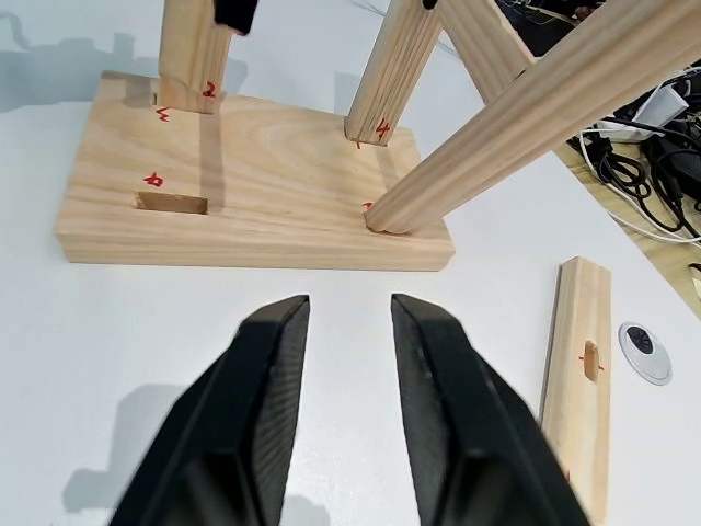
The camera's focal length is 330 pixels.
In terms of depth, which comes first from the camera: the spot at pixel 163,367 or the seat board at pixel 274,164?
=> The spot at pixel 163,367.
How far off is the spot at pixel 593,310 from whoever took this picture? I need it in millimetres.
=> 265 millimetres.
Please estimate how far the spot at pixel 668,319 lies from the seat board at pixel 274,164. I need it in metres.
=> 0.399 metres.
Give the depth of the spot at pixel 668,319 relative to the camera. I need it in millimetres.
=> 328 millimetres.
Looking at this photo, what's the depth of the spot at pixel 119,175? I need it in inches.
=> 7.4 inches.
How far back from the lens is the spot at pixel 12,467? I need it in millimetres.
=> 136 millimetres.
